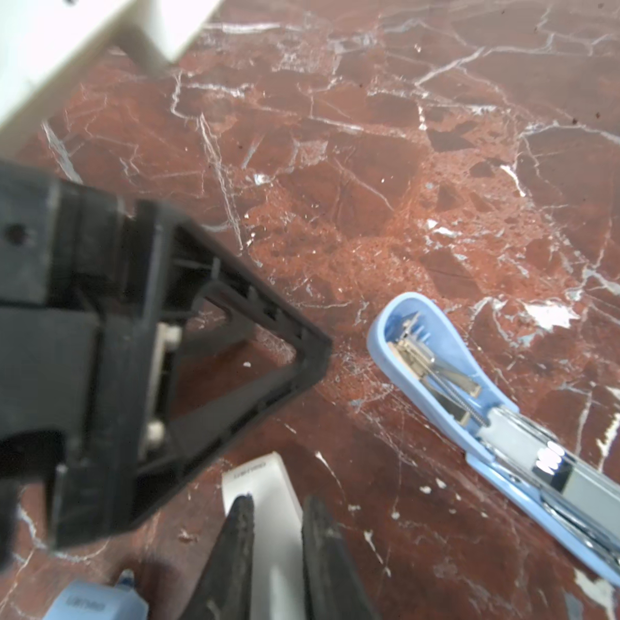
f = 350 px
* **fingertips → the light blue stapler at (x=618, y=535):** 0.109 m
